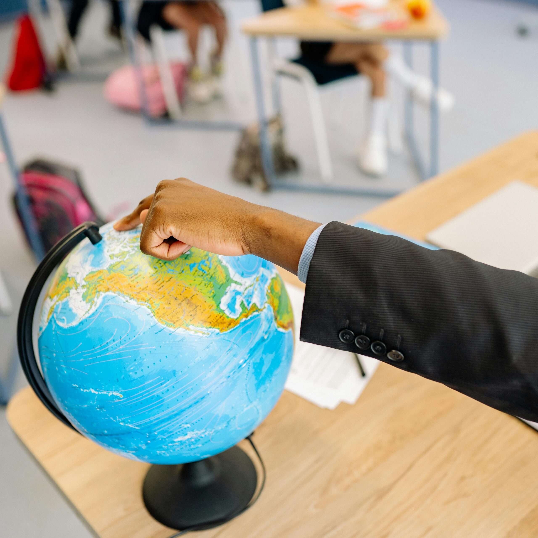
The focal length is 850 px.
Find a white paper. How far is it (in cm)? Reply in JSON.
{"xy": [324, 367], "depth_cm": 96.8}
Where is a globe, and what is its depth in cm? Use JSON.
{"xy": [164, 347], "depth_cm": 73.7}
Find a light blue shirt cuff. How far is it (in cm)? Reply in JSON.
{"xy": [308, 254], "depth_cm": 75.0}
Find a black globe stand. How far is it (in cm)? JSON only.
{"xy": [161, 482], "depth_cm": 86.2}
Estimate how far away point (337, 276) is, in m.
0.739
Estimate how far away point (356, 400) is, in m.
0.932
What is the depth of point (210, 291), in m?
0.754
